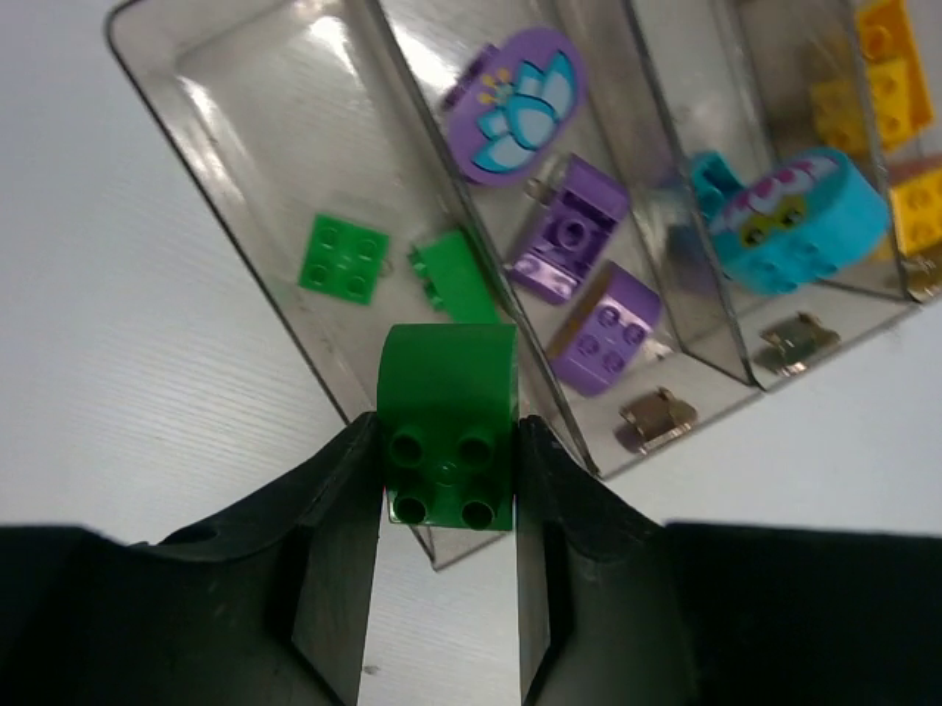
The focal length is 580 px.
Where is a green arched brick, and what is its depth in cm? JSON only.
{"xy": [448, 386], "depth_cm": 13.1}
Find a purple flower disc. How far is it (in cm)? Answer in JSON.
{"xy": [514, 103], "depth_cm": 21.7}
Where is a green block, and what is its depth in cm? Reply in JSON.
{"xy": [454, 281], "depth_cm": 23.2}
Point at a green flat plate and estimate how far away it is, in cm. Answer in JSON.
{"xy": [343, 255], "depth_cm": 22.2}
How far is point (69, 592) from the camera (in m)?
0.037
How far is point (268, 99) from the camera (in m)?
0.232
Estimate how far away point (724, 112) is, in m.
0.268
